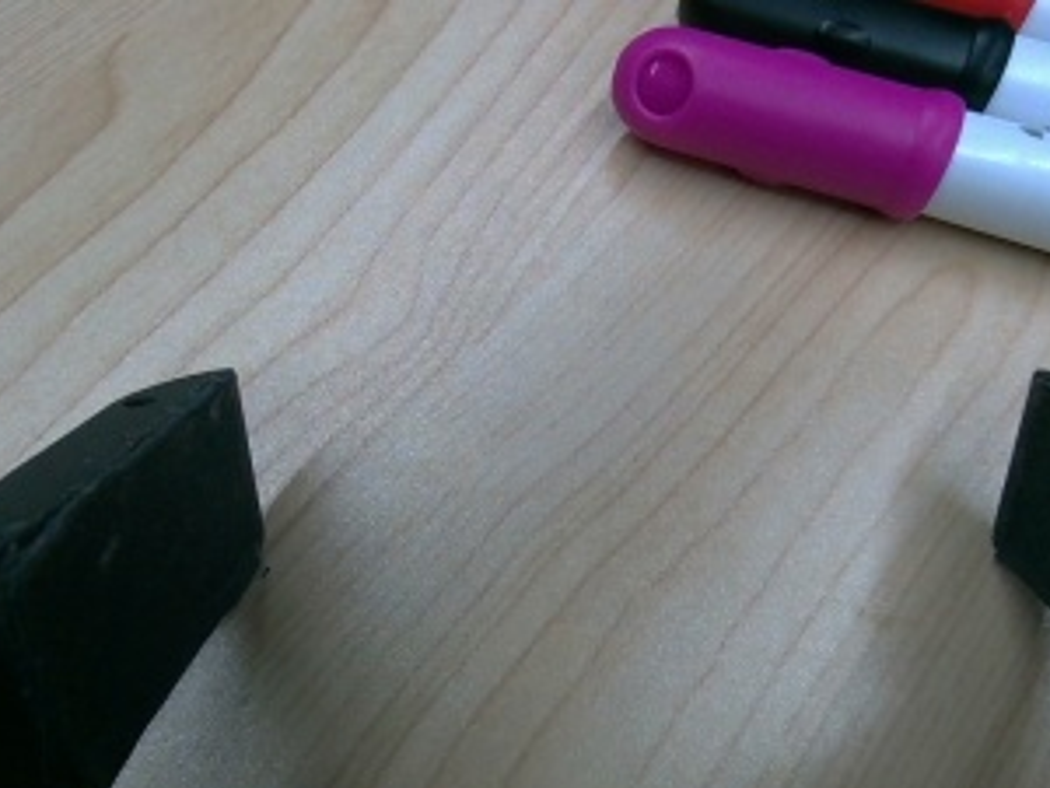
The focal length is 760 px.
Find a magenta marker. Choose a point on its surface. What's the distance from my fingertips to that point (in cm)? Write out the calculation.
Where the fingertips would meet: at (642, 434), depth ≈ 11.2 cm
Magenta marker: at (859, 138), depth ≈ 10.1 cm
Ahead = object depth - fingertip depth = 10.1 - 11.2 = -1.1 cm
Right of the fingertips ≈ 2.8 cm
Down from the fingertips ≈ -4.0 cm
Straight-line distance = √(ahead² + right² + down²) = √((-1.1)² + 2.8² + (-4.0)²) = 5.0 cm
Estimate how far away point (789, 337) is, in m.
0.106
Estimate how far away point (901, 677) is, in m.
0.089
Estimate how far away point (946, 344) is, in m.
0.106
